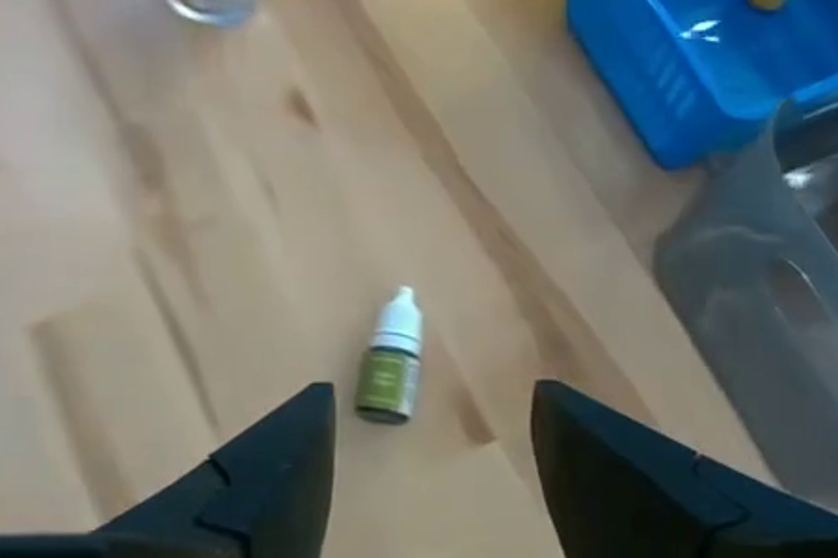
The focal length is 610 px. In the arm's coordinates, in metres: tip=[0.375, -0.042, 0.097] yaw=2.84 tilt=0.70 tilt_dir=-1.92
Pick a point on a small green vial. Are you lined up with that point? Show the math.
Small green vial: at (386, 391)
Going straight down, the gripper lands at: (405, 467)
Gap right in the image ≈ -0.007 m
Gap up in the image ≈ 0.024 m
Image right, in the arm's axes = (cos(yaw), sin(yaw)) = (cos(2.84), sin(2.84)) = (-0.955, 0.297)
Image up, in the arm's axes = (-sin(yaw), cos(yaw)) = (-0.297, -0.955)
Move = gap right × image right + gap up × image up = -0.007 × (-0.955, 0.297) + 0.024 × (-0.297, -0.955) = (0.000, -0.025) m
New position = tip + move = (0.375, -0.042) + (0.000, -0.025) = (0.375, -0.067) m
Distance to move = √(0.000² + (-0.025)²) = 0.025 m
Lined up (within 0.02 m)? 0.025 ≥ 0.02, so no
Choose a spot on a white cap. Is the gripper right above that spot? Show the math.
White cap: at (399, 330)
Going straight down, the gripper lands at: (405, 467)
Gap right in the image ≈ -0.004 m
Gap up in the image ≈ 0.045 m
Image right, in the arm's axes = (cos(yaw), sin(yaw)) = (cos(2.84), sin(2.84)) = (-0.955, 0.297)
Image up, in the arm's axes = (-sin(yaw), cos(yaw)) = (-0.297, -0.955)
Move = gap right × image right + gap up × image up = -0.004 × (-0.955, 0.297) + 0.045 × (-0.297, -0.955) = (-0.010, -0.044) m
New position = tip + move = (0.375, -0.042) + (-0.010, -0.044) = (0.365, -0.086) m
Distance to move = √((-0.010)² + (-0.044)²) = 0.045 m
Lined up (within 0.02 m)? 0.045 ≥ 0.02, so no
